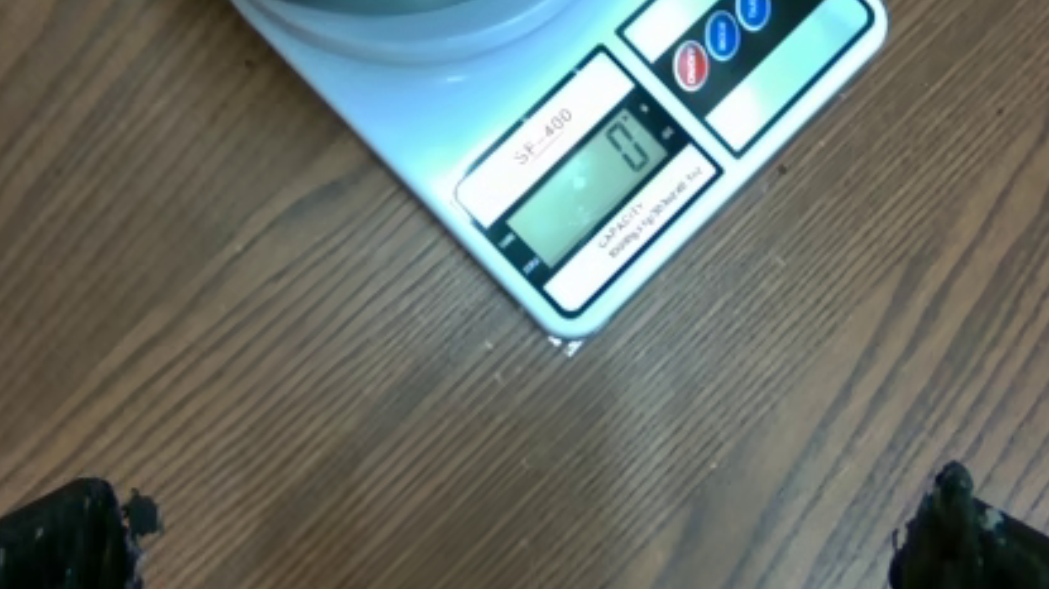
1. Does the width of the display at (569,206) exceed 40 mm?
Nope
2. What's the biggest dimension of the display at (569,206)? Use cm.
5.2
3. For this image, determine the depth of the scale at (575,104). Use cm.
25.5
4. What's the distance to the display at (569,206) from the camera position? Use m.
0.252
